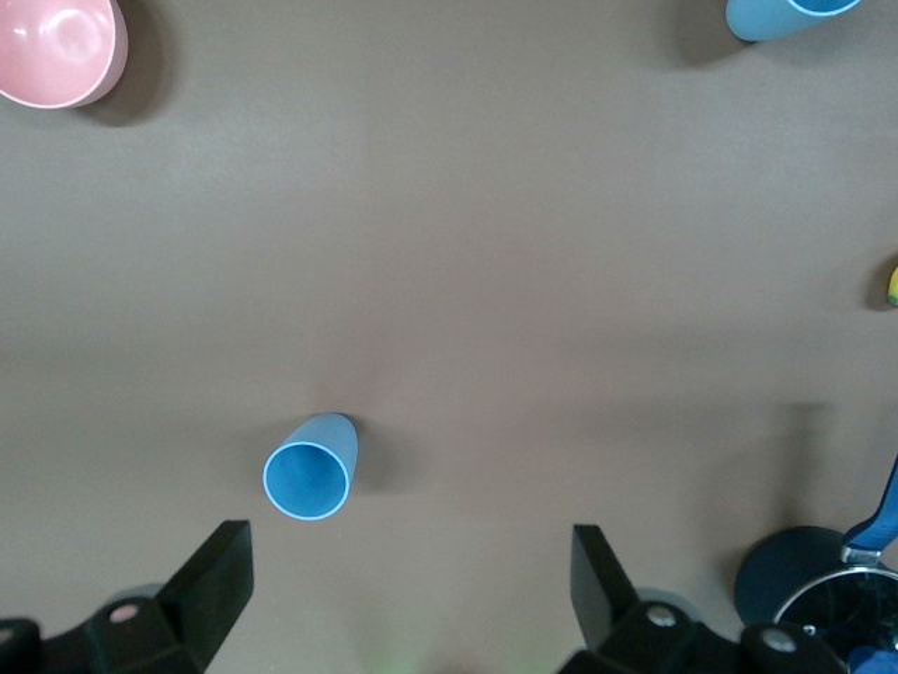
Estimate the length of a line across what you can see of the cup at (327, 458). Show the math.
Actual size ≈ 10.7 cm
Edge pixels: (278, 508), (355, 431)
Apparent size = √((355 − 278)² + (508 − 431)²) = 109 px
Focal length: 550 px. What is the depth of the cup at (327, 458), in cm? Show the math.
Distance = focal length × actual size / apparent size = 550 × 10.7 / 109 = 54.0 cm
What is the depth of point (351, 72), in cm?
50.9
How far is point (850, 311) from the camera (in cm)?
55.5
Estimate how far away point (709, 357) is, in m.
0.568
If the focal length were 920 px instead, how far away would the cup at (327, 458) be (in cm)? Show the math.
Distance = focal length × actual size / apparent size = 920 × 10.7 / 109 = 90.3 cm
